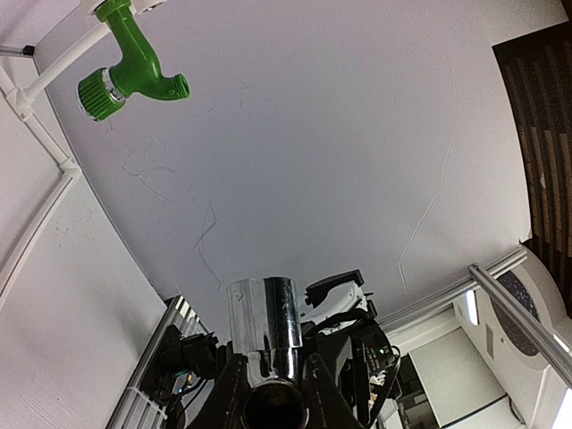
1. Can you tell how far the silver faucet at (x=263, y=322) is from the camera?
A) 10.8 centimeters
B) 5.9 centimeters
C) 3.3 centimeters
A)
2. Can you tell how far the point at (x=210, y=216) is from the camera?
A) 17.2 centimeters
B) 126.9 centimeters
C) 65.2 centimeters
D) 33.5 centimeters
C)
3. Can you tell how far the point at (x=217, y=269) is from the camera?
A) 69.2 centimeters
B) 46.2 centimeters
A)
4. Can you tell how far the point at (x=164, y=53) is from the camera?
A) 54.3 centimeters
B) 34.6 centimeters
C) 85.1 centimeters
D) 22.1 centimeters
A)
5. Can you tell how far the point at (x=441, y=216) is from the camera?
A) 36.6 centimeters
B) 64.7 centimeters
B)
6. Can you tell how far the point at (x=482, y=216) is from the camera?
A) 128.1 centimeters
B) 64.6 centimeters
B)
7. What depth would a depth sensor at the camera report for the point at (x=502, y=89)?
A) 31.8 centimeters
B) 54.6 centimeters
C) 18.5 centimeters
B)
